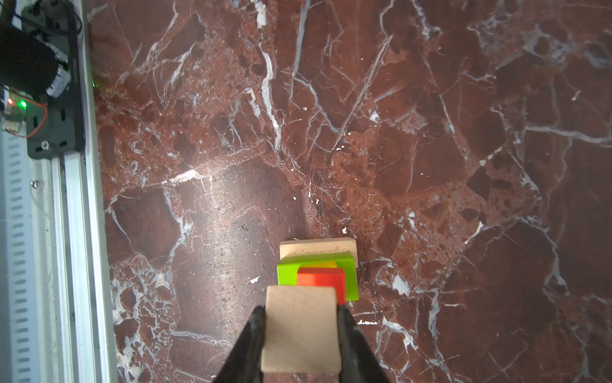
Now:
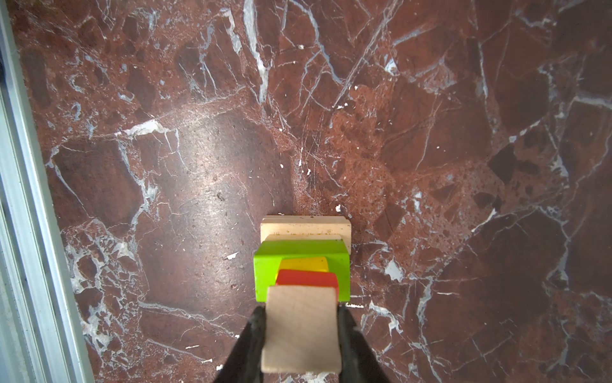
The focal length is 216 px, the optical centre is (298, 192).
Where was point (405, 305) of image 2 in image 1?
[417, 320]
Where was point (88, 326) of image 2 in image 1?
[123, 358]
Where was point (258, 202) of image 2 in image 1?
[276, 230]
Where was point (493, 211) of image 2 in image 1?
[480, 223]
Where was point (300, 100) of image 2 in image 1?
[306, 146]
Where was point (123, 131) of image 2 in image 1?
[169, 180]
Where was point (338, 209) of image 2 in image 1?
[344, 231]
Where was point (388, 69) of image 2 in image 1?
[373, 118]
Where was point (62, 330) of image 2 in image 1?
[98, 363]
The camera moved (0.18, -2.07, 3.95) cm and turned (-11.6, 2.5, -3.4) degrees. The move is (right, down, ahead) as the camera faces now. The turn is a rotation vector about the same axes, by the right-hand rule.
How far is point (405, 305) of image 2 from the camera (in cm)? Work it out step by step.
In image 1: (417, 320)
Lens distortion: small, but non-square pixels can throw off triangulation
Depth by eye ≈ 21.0 cm
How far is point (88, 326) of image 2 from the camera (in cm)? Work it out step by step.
In image 1: (123, 358)
Lens distortion: small, but non-square pixels can throw off triangulation
Depth by eye ≈ 23.5 cm
